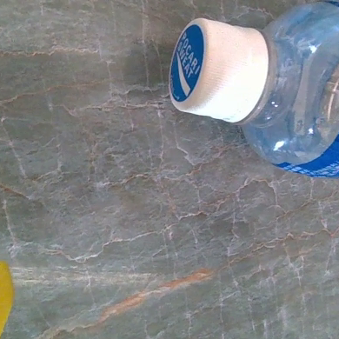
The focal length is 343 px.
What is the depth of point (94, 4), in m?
0.12
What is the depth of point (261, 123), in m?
0.11
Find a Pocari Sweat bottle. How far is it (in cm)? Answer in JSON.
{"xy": [317, 90], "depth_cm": 10.6}
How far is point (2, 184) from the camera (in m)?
0.12
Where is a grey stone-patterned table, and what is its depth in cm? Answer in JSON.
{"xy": [74, 150], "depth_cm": 13.0}
